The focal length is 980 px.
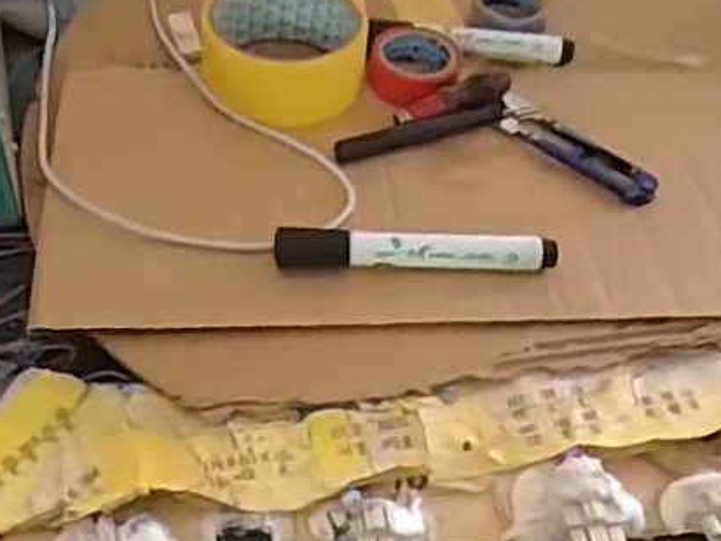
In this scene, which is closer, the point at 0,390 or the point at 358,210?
the point at 0,390

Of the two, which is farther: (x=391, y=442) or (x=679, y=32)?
(x=679, y=32)

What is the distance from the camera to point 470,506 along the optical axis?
39.6 centimetres

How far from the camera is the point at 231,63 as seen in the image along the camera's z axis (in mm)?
515

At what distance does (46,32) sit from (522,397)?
0.352m

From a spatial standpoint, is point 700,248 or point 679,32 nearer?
point 700,248

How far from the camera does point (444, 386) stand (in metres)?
0.423

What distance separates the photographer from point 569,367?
43.7cm

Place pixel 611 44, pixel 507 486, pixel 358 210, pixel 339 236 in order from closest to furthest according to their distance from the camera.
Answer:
pixel 507 486 → pixel 339 236 → pixel 358 210 → pixel 611 44

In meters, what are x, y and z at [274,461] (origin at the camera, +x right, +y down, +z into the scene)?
(-0.035, 0.078, 0.396)

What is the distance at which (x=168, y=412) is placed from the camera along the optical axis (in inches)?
15.94

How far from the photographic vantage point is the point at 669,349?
0.448 m

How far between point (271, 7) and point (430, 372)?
253 mm

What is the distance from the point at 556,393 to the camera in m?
0.428

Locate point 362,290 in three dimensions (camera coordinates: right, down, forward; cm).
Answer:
(0.1, 0.9, 44.7)

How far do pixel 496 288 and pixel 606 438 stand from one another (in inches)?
3.36

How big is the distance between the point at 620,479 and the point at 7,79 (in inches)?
15.42

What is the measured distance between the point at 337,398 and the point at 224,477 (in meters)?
0.060

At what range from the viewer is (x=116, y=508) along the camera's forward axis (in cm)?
37.2

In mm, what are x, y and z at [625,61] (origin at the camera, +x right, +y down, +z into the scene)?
(158, -125, 602)

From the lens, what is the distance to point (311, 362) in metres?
0.427

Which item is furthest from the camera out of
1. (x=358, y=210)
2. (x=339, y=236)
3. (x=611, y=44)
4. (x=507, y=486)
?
(x=611, y=44)

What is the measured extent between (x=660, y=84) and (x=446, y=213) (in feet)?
0.588
